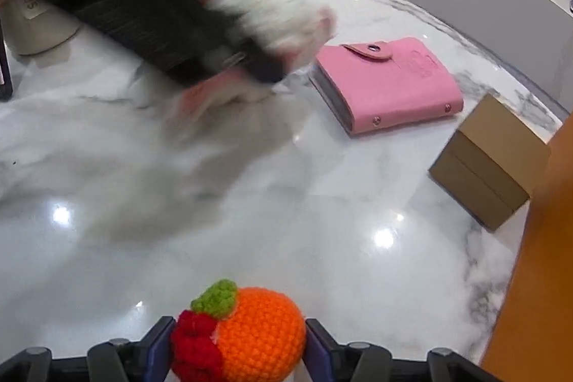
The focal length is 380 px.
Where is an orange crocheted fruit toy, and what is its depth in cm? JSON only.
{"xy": [240, 340], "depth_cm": 10.8}
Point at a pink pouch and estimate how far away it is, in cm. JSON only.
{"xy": [375, 85], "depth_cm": 22.0}
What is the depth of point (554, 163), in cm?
18.9
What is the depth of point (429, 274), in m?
0.18
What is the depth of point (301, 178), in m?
0.21
